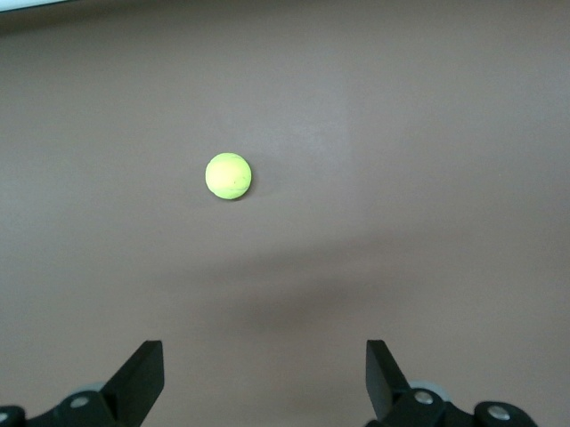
The true width of the yellow-green tennis ball @ <228, 173> is 7 cm.
Along the camera's viewing axis, the yellow-green tennis ball @ <228, 173> is 53 cm out.
